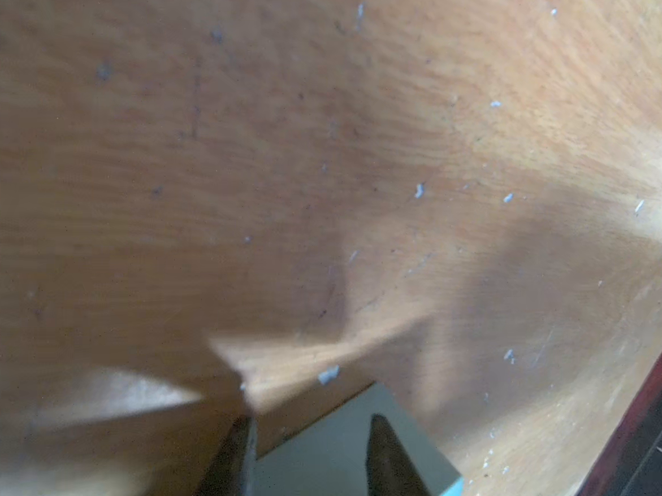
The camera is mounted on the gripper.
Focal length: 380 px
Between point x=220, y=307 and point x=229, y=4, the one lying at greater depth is point x=220, y=307.
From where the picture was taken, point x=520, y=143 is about 13cm away.
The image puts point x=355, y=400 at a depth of 13cm.
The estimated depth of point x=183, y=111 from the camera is 6cm.
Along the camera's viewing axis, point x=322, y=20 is 7cm out.
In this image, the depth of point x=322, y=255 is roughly 10cm.
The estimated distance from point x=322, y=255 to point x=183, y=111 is 5cm.
